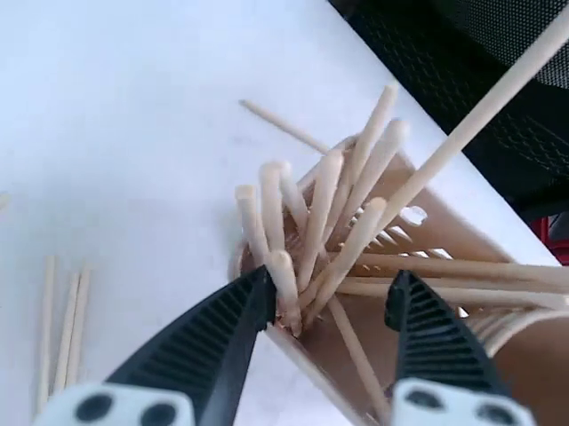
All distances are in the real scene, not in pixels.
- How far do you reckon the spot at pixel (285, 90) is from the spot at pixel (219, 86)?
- About 55 millimetres.
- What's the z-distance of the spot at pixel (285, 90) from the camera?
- About 332 millimetres.
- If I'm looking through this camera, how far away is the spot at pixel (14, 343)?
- About 232 millimetres.
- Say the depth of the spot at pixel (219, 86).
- About 313 millimetres.
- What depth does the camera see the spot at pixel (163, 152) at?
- About 287 millimetres.
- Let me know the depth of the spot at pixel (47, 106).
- About 268 millimetres.
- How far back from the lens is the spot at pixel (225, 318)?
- About 105 millimetres.
